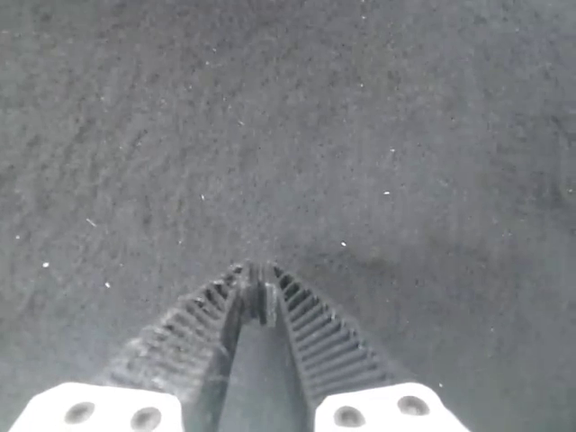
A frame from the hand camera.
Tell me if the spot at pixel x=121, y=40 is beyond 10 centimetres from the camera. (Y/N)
Y
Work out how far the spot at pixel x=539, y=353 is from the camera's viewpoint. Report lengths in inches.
5.9 inches
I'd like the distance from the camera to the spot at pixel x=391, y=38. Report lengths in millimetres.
158 millimetres
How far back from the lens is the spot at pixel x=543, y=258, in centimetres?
15.4 centimetres
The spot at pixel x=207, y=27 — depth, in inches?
6.0 inches
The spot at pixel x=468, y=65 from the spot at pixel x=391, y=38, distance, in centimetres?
3.1 centimetres
